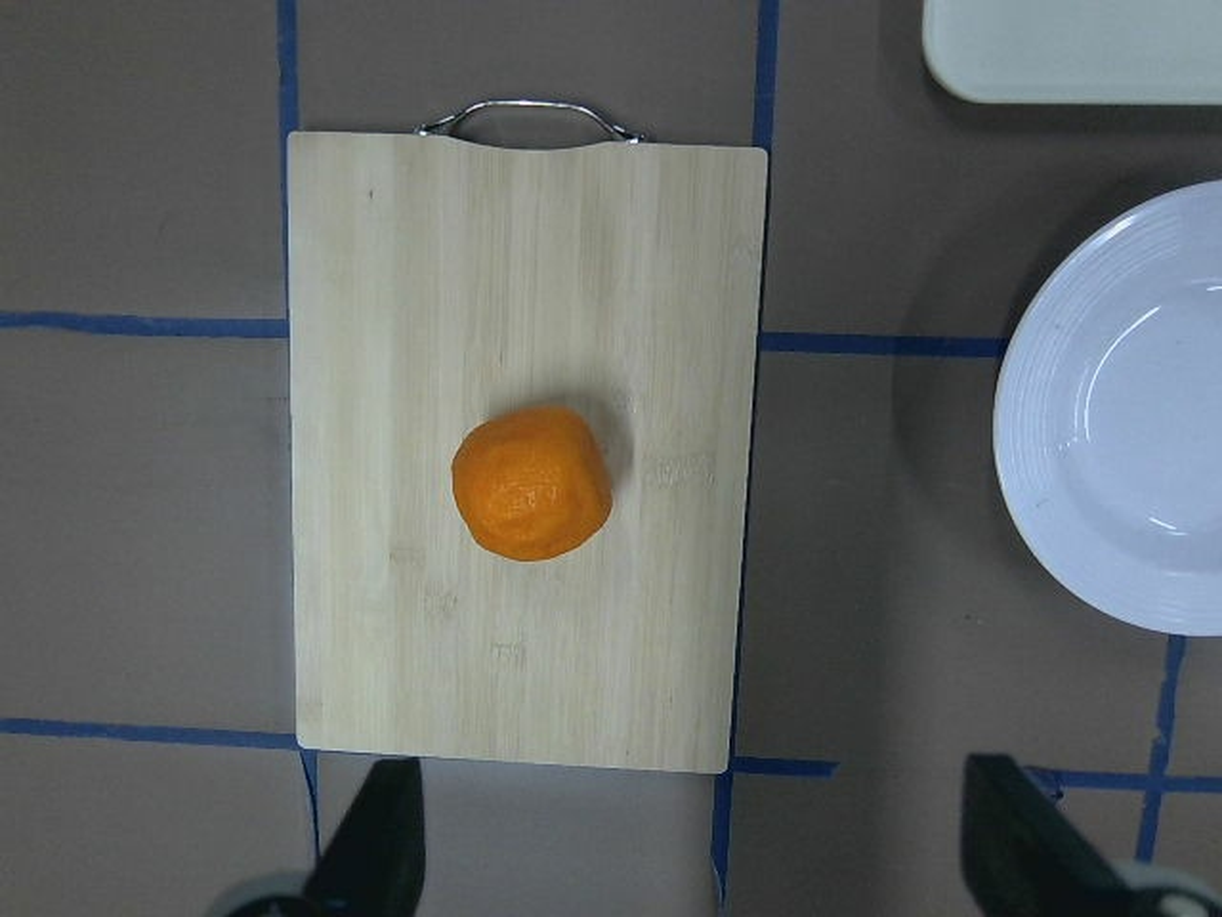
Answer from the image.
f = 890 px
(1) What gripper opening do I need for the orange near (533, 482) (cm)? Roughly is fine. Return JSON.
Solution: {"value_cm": 8}
